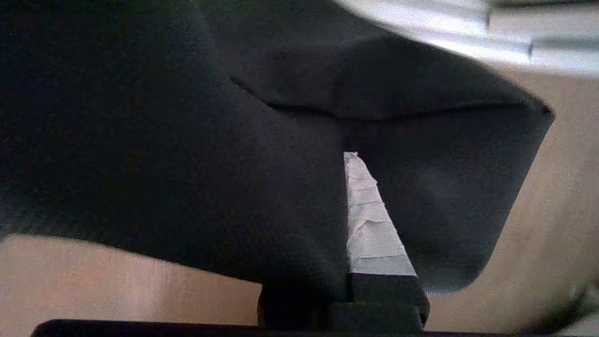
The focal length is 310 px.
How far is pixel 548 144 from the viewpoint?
0.979 metres

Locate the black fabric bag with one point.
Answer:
(187,154)
